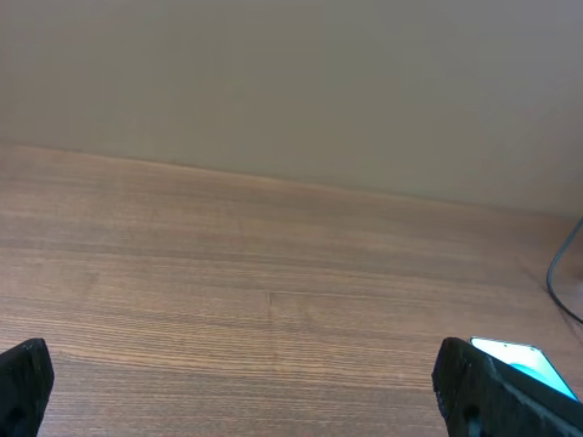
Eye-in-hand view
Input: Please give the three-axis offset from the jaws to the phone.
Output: 255 mm right, 198 mm down, 194 mm forward
